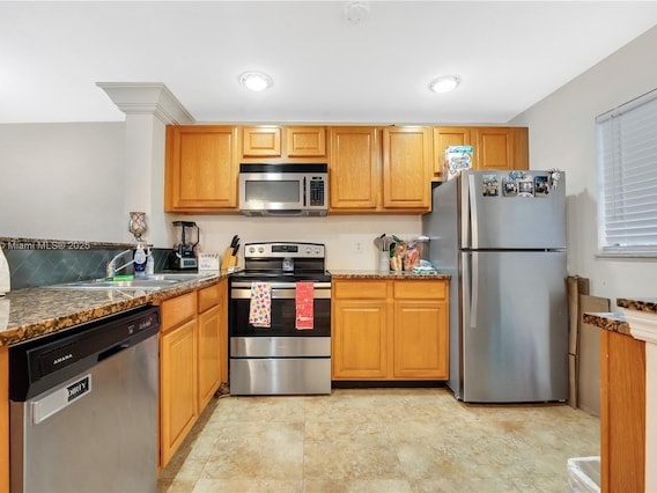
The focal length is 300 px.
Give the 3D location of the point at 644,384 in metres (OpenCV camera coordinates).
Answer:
(0.66, 0.29, 0.67)

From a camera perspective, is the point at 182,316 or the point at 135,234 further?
the point at 135,234

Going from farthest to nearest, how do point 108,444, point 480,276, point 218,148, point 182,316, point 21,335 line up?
point 218,148 → point 480,276 → point 182,316 → point 108,444 → point 21,335

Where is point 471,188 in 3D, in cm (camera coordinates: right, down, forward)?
(99, -41, 215)

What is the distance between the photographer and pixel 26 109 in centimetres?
269

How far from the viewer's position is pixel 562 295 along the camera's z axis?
2.20m

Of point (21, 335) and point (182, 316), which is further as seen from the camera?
point (182, 316)

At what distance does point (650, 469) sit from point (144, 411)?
1.40 meters

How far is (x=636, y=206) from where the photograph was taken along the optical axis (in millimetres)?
1888

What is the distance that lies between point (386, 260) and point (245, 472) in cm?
197

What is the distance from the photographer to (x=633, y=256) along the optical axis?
188cm

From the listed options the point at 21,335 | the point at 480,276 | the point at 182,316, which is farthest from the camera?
the point at 480,276

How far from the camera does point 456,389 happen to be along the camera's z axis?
2.25 m

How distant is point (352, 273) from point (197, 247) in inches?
58.6

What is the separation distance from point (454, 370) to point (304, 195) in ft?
5.93

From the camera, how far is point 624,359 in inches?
27.8

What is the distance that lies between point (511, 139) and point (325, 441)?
2.87 meters

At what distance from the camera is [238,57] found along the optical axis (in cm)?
194

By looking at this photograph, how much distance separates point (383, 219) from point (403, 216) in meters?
0.20

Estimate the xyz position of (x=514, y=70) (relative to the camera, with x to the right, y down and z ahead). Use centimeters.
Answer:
(130, -124, 218)

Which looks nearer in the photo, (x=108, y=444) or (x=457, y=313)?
(x=108, y=444)

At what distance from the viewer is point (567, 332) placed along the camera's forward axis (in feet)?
7.25

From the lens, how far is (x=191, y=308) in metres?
1.56
